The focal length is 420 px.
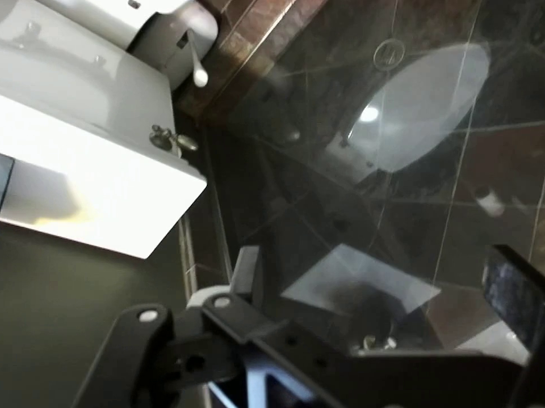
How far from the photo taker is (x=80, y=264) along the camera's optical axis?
0.702 metres

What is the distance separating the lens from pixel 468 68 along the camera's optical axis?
1.982 ft

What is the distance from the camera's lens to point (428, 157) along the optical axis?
61.7 cm

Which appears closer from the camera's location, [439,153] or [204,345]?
[204,345]

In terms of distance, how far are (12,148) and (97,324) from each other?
0.917 ft

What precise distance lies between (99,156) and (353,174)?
1.319 feet

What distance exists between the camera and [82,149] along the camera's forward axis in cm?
61.2

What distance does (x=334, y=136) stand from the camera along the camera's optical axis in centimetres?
76.4

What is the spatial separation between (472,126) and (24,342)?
676mm

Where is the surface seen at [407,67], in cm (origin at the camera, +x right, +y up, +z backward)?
(22.5, 22.7, -68.1)

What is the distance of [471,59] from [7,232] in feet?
2.452

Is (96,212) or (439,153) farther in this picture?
(96,212)

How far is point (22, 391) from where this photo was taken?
528 mm

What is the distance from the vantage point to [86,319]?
0.642 metres

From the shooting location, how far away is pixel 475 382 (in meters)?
0.085

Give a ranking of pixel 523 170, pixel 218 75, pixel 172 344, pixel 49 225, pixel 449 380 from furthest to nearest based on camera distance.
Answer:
pixel 218 75 → pixel 49 225 → pixel 523 170 → pixel 172 344 → pixel 449 380

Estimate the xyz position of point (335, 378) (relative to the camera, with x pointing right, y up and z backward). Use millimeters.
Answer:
(12, -33, -79)

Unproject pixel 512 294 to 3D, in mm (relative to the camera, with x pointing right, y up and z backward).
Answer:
(81, -31, -136)

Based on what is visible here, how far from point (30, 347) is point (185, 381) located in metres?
0.556

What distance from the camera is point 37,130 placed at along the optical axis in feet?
1.887

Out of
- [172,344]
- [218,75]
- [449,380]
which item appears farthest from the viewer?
[218,75]

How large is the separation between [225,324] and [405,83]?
66.0 cm

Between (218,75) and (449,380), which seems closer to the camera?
(449,380)
